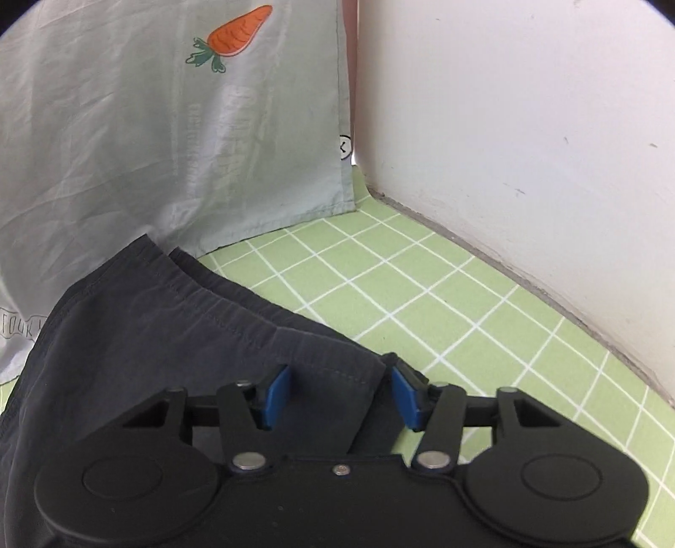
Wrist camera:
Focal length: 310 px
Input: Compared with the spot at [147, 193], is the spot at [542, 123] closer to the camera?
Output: yes
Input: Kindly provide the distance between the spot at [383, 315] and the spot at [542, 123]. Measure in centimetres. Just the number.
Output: 17.8
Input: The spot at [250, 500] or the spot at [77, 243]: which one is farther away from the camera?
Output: spot at [77, 243]
